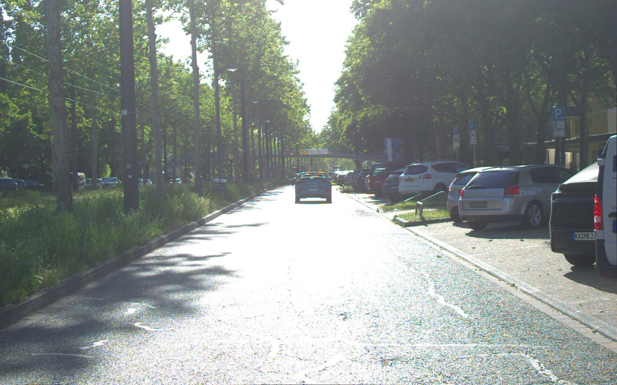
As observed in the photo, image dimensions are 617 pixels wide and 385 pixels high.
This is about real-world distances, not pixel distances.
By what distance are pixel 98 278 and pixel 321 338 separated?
540 cm

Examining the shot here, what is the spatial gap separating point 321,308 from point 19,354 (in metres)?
3.97

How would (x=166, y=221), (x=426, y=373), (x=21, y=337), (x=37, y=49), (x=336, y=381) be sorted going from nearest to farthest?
(x=336, y=381)
(x=426, y=373)
(x=21, y=337)
(x=166, y=221)
(x=37, y=49)

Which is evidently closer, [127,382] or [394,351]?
[127,382]

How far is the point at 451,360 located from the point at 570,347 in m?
1.31

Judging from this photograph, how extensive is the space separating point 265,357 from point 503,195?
16388mm

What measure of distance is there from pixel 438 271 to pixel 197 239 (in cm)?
880

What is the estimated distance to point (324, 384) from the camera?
8.04 metres

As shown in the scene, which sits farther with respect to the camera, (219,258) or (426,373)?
(219,258)

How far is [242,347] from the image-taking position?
9447mm

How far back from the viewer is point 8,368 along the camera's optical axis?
8.51m

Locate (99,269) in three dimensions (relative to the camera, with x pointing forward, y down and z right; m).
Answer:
(15.18, 1.12, -2.86)

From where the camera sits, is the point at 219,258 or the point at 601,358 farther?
the point at 219,258

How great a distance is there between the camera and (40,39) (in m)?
65.6

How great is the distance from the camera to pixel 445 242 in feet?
74.7

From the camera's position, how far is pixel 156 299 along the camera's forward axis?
13.1m

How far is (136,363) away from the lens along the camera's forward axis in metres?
8.74

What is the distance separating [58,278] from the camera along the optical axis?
13155mm

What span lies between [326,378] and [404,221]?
23.9m

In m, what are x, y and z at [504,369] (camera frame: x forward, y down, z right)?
(8.47, 1.38, 1.53)

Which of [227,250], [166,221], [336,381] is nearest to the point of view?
[336,381]

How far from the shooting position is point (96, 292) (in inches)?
546

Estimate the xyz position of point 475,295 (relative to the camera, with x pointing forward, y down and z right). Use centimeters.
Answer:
(1345, 129, 207)
